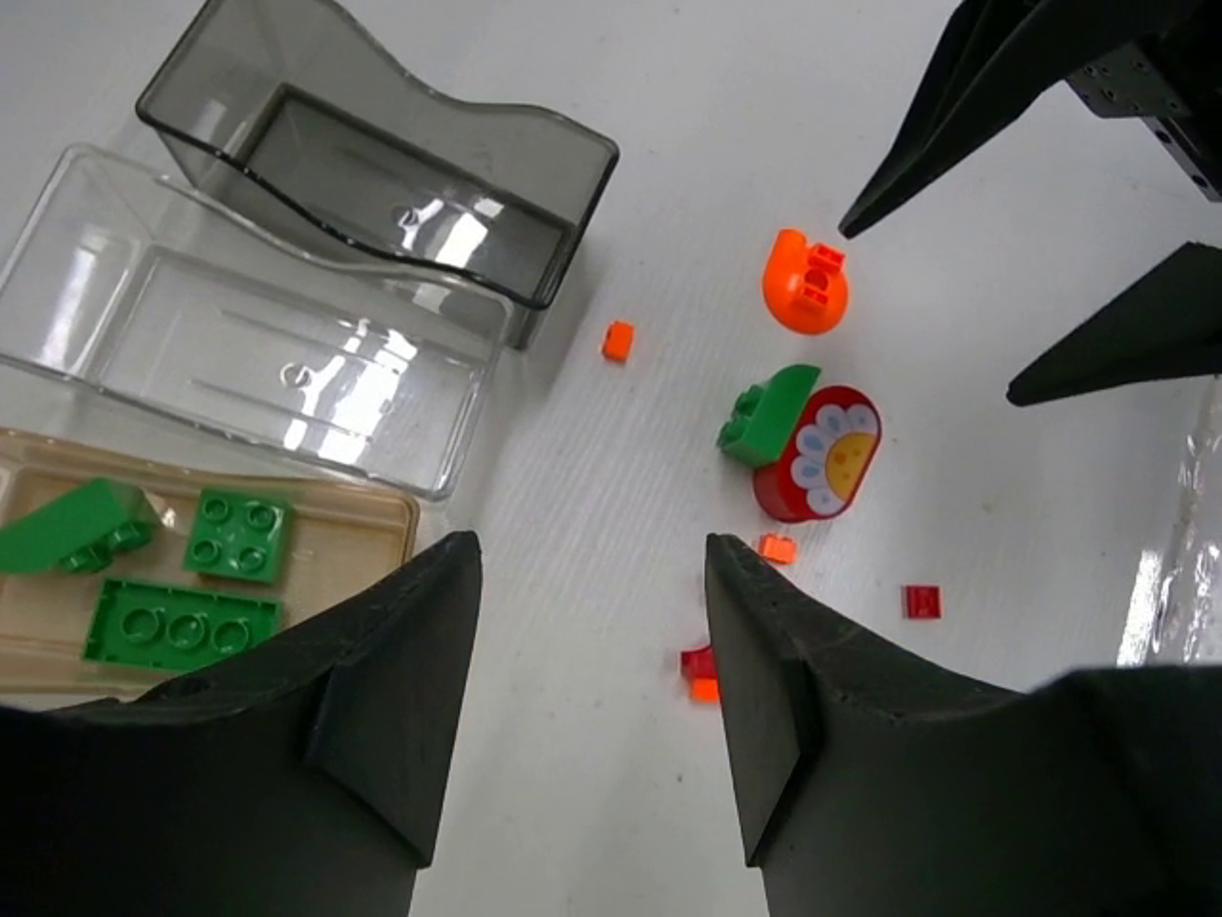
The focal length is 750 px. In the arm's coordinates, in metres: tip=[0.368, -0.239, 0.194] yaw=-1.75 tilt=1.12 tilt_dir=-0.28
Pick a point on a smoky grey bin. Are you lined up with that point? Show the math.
Smoky grey bin: pixel (545, 191)
Spot straight below the gripper: (517, 598)
Offset right in the image ≈ 0.006 m
Offset up in the image ≈ 0.182 m
Image right, in the arm's axes = (cos(yaw), sin(yaw)) = (cos(-1.75), sin(-1.75)) = (-0.178, -0.984)
Image up, in the arm's axes = (-sin(yaw), cos(yaw)) = (0.984, -0.178)
Move = offset right × image right + offset up × image up = 0.006 × (-0.178, -0.984) + 0.182 × (0.984, -0.178) = (0.178, -0.038) m
Target = tip + move = (0.368, -0.239) + (0.178, -0.038) = (0.546, -0.277) m
Length of the move = √(0.178² + (-0.038)²) = 0.182 m
Lined up (within 0.02 m)? 0.182 ≥ 0.02, so no
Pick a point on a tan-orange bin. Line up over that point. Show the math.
Tan-orange bin: pixel (287, 516)
Spot straight below the gripper: (517, 598)
Offset right in the image ≈ -0.093 m
Offset up in the image ≈ 0.030 m
Image right, in the arm's axes = (cos(yaw), sin(yaw)) = (cos(-1.75), sin(-1.75)) = (-0.178, -0.984)
Image up, in the arm's axes = (-sin(yaw), cos(yaw)) = (0.984, -0.178)
Move = offset right × image right + offset up × image up = -0.093 × (-0.178, -0.984) + 0.030 × (0.984, -0.178) = (0.046, 0.086) m
Target = tip + move = (0.368, -0.239) + (0.046, 0.086) = (0.414, -0.153) m
Length of the move = √(0.046² + 0.086²) = 0.098 m
Lined up before the move (within 0.02 m)? 0.098 ≥ 0.02, so no
